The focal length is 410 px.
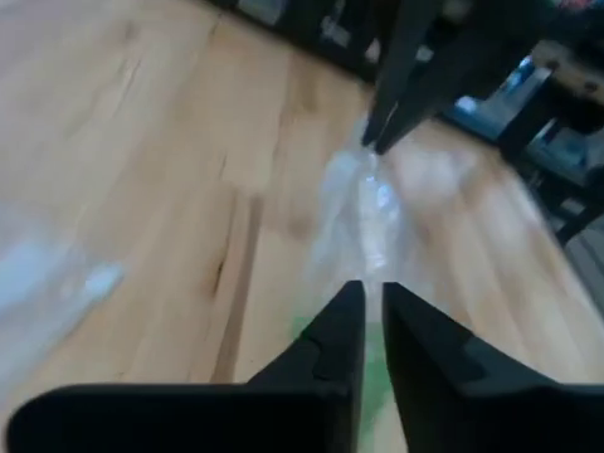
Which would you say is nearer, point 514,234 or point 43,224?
point 43,224

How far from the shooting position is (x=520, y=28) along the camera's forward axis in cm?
15.0

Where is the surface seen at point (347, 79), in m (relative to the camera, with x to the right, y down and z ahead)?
(0.061, -0.191, 0.530)

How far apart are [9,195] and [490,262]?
35.8 centimetres

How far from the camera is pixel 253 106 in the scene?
0.37 m

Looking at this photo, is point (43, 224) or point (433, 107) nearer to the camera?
point (433, 107)

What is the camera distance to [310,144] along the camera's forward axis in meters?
0.37

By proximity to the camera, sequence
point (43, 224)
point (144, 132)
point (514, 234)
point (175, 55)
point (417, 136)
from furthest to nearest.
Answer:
point (417, 136) → point (514, 234) → point (175, 55) → point (144, 132) → point (43, 224)

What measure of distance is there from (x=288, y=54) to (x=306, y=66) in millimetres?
25

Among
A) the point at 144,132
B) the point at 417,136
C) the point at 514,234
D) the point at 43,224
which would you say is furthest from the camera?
the point at 417,136

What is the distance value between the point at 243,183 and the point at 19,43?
0.585 ft

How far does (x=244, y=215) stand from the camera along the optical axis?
0.884ft

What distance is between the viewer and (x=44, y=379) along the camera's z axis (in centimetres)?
15.9

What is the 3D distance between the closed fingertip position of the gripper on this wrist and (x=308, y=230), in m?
0.18

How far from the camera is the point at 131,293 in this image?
0.651ft

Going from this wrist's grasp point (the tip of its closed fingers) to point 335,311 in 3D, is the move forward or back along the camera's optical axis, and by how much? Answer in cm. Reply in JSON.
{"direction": "back", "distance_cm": 2.5}

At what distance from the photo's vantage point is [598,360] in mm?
332

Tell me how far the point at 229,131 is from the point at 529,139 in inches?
18.89

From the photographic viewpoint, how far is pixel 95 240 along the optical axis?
21.0 centimetres

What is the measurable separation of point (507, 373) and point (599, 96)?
17.1 centimetres

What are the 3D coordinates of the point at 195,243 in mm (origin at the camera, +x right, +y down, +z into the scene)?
(-59, 10, 236)

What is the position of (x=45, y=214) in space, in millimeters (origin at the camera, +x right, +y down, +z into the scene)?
(-125, -6, 209)

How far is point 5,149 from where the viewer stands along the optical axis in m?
0.23

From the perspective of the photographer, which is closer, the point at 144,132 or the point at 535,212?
the point at 144,132

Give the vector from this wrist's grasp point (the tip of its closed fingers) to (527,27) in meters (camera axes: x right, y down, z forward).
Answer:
(0.068, -0.097, 0.042)

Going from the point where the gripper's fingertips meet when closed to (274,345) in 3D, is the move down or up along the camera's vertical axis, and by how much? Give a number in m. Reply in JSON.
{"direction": "down", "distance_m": 0.041}

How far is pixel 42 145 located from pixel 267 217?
13.4cm
